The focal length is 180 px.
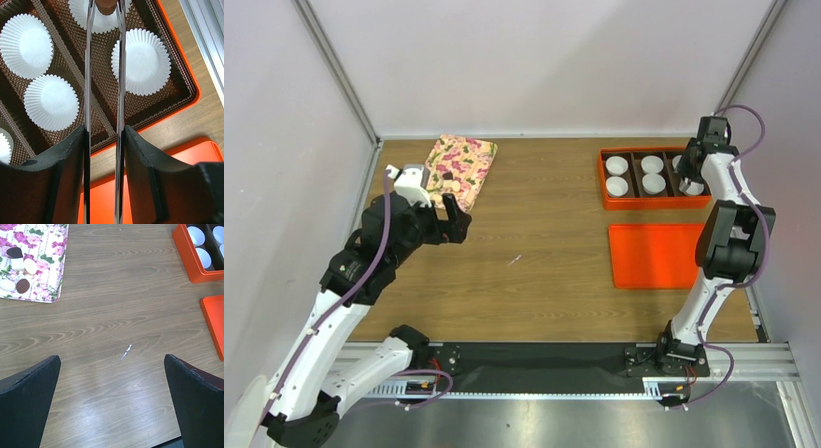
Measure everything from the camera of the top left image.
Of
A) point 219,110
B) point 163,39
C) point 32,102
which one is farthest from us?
point 219,110

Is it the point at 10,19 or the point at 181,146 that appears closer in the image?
the point at 10,19

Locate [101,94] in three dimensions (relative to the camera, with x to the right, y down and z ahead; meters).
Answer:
(-0.014, -0.023, 0.238)

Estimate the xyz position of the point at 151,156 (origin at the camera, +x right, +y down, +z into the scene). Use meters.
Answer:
(0.018, 0.020, 0.083)

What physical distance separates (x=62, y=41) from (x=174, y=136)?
198 millimetres

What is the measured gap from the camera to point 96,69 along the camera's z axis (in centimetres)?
23.1

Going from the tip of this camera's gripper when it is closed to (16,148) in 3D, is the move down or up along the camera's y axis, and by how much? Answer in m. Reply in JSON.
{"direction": "down", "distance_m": 0.035}

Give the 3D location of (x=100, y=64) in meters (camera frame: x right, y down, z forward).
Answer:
(-0.015, -0.059, 0.229)

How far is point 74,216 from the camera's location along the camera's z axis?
0.10 m

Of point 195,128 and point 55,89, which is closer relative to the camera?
point 55,89

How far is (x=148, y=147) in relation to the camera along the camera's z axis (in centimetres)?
9.5

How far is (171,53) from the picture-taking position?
0.641ft

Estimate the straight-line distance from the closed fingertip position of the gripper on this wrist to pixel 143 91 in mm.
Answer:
100

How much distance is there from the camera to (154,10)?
184mm

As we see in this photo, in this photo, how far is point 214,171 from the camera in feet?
0.11

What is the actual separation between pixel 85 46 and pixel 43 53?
0.05 m

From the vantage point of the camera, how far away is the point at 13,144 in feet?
0.82

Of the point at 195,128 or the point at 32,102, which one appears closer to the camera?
the point at 32,102

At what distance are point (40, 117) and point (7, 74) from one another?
0.08 meters

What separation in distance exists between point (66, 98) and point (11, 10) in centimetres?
11.5

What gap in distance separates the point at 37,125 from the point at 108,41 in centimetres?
14.9

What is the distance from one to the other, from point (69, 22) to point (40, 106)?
0.357 ft

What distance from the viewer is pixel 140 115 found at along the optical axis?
0.23 metres

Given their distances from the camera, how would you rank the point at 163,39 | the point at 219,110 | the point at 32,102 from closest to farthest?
the point at 163,39
the point at 32,102
the point at 219,110

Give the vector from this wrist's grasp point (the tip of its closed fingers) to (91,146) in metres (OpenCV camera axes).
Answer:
(-0.017, 0.025, 0.075)

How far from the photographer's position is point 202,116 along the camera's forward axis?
0.26 m

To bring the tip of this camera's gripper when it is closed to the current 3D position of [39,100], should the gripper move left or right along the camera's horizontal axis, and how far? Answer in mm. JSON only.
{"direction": "left", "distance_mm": 82}
